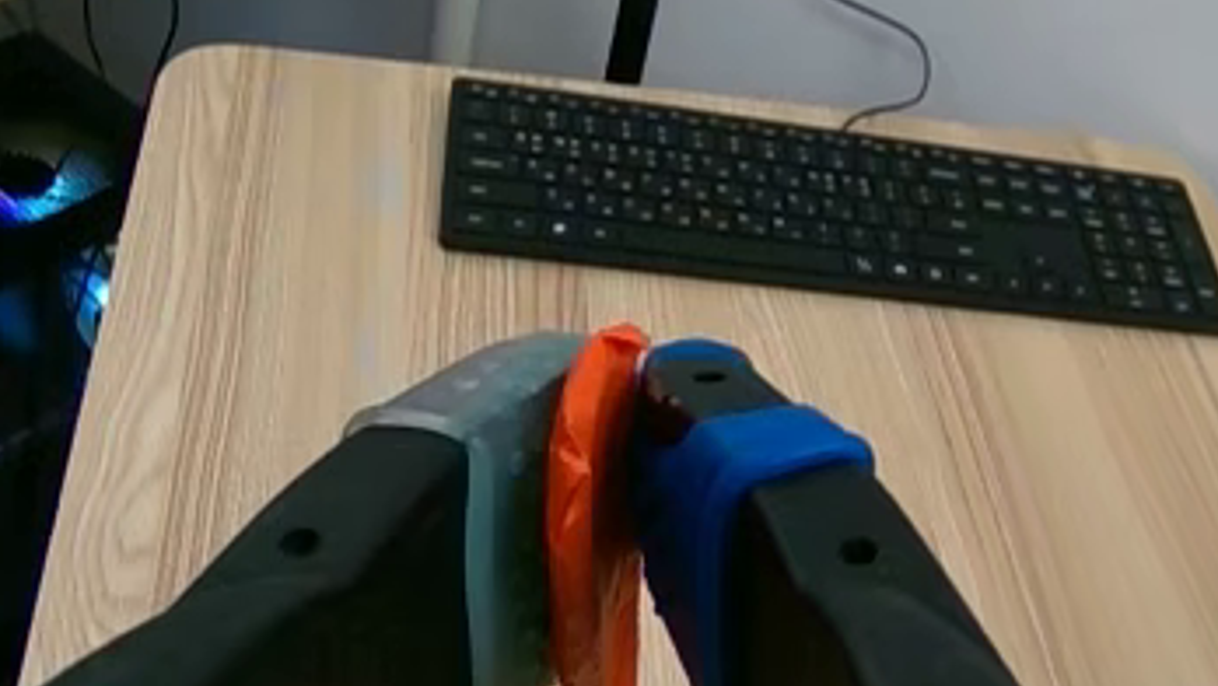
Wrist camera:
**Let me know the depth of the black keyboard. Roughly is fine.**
70 cm

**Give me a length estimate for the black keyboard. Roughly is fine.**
41 cm

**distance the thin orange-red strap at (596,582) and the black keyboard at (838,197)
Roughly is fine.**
60 cm

